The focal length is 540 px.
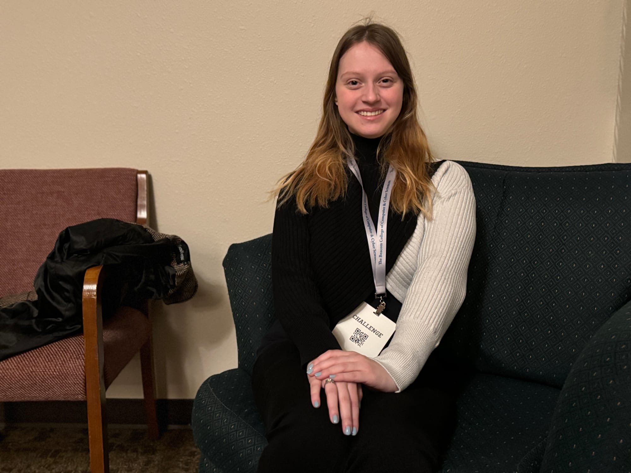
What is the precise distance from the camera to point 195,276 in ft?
6.78

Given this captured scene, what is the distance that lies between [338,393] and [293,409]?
9cm

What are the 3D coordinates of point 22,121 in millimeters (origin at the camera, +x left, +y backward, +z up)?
(1092, -2010, 428)

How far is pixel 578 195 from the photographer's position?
1408 mm

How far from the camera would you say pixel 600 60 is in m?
1.84

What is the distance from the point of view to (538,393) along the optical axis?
1.31 metres

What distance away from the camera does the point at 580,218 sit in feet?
4.54

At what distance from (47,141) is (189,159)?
0.54 meters

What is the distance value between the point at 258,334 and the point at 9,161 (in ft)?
4.31

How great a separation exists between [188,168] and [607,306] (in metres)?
1.43

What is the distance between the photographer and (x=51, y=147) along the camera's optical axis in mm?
2023

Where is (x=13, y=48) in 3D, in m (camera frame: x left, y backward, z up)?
(1.10, -1.96, 0.68)

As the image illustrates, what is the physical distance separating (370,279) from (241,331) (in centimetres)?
38

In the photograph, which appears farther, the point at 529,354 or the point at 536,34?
the point at 536,34

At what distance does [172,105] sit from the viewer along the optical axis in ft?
6.44

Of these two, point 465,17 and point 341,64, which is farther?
point 465,17

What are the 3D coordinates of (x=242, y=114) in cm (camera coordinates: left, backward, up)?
(26, -195, 44)

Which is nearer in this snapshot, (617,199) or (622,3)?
(617,199)

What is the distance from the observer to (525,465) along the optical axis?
1.01m

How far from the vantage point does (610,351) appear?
87cm

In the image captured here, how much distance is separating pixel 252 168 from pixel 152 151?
1.25 feet
